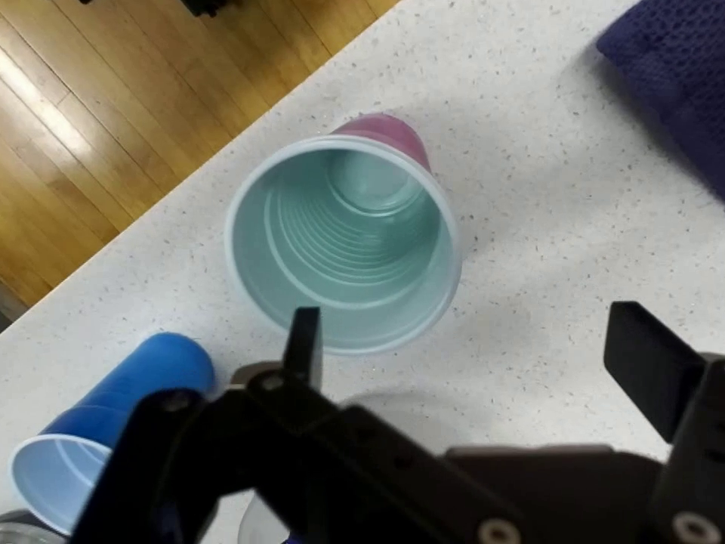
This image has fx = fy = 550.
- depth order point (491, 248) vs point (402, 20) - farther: Point (491, 248)
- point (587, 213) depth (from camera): 0.323 m
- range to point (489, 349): 0.374 m
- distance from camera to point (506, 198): 0.326 m
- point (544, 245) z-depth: 0.336 m
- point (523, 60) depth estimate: 0.292 m
